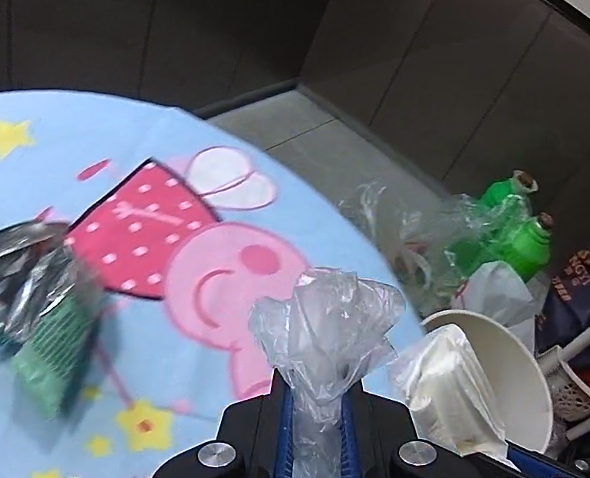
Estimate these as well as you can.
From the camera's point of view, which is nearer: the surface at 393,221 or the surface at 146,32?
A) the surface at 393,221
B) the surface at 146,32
B
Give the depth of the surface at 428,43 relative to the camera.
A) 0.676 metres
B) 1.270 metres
B
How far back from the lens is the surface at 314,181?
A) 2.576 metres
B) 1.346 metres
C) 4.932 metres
B
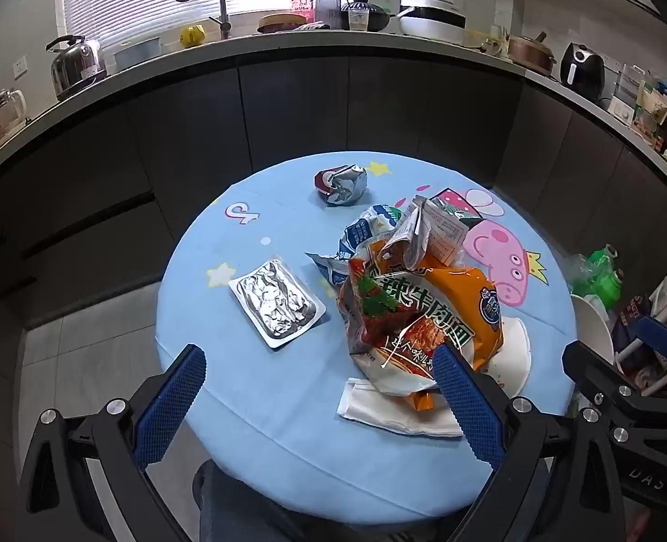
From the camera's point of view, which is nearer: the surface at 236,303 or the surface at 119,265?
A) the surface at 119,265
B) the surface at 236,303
B
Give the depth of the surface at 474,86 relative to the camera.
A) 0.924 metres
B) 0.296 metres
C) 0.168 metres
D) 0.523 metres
A
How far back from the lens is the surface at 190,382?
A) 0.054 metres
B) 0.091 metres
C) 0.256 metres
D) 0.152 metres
B
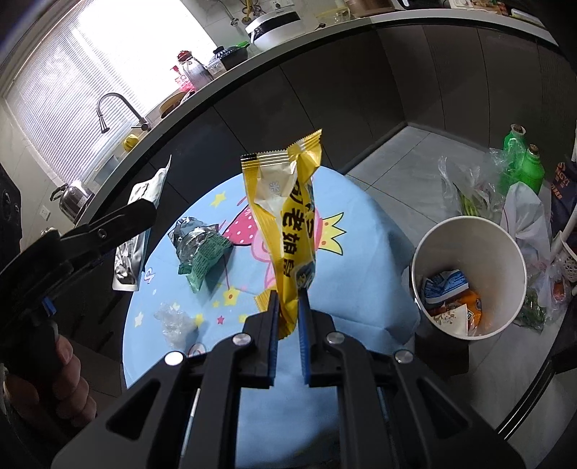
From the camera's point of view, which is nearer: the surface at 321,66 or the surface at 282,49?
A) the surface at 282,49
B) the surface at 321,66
A
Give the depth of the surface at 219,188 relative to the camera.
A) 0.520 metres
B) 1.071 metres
A
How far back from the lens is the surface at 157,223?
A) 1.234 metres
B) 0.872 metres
B
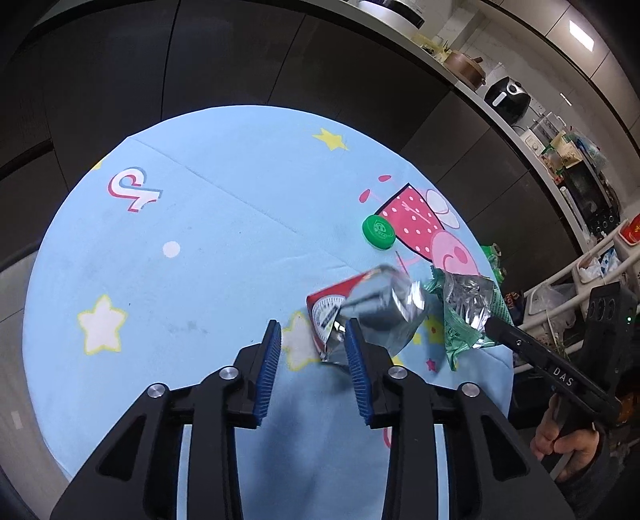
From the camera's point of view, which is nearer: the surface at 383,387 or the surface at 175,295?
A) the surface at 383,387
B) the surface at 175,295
A
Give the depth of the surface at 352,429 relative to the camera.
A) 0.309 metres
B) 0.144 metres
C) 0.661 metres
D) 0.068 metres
B
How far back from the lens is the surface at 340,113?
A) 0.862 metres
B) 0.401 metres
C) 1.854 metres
A
